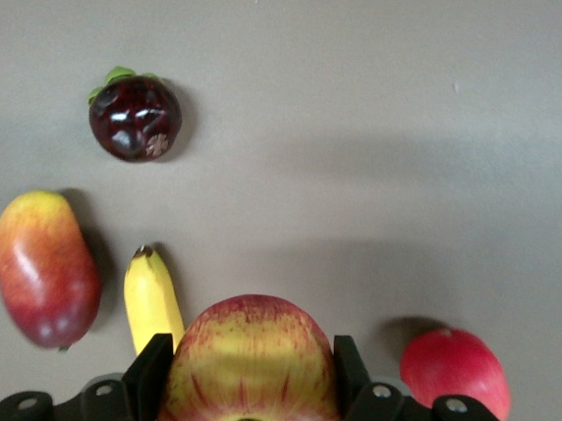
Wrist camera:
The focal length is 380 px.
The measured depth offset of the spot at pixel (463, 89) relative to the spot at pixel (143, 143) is 4 cm.
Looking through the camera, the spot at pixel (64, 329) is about 27 cm away.
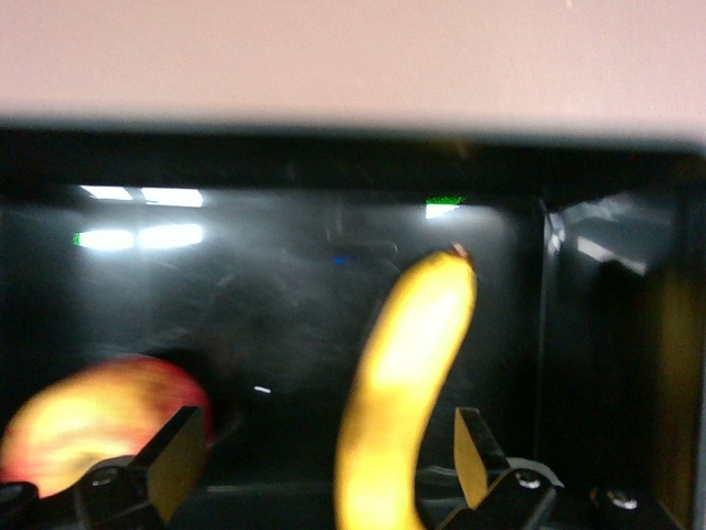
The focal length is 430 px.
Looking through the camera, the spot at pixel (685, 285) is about 14 cm away.
